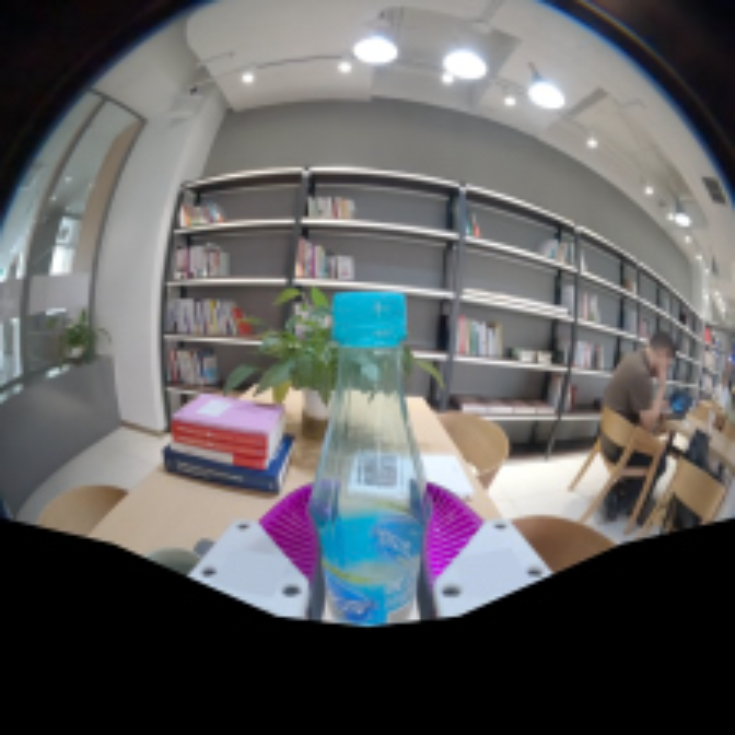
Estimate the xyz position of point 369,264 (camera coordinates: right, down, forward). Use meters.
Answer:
(0.004, -0.773, 2.074)

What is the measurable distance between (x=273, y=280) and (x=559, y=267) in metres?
2.223

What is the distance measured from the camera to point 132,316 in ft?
5.558

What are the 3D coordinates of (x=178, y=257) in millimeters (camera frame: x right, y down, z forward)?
(-1523, -875, 1800)

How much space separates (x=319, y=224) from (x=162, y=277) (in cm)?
133.7

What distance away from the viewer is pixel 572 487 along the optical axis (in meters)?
1.565

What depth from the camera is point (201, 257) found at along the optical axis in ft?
5.970

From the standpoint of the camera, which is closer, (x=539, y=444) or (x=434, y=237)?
(x=434, y=237)

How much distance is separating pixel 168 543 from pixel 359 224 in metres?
1.907

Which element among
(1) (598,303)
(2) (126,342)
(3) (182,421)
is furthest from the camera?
(1) (598,303)

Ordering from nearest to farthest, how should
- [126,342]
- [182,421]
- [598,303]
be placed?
[182,421] < [126,342] < [598,303]

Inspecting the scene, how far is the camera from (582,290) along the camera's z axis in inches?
82.56

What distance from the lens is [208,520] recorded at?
1.175 feet

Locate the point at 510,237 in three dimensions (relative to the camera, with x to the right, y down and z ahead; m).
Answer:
(1.195, -1.087, 2.031)

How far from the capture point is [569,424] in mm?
2388

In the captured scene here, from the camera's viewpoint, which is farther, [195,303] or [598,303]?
[598,303]

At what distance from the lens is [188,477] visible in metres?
0.455

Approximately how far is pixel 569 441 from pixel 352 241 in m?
2.844

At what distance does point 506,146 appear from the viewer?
184.3 centimetres

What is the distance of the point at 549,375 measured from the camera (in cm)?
224.5

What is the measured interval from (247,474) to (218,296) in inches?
81.21

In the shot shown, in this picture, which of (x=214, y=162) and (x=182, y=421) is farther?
(x=214, y=162)

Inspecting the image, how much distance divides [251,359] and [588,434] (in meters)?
3.546
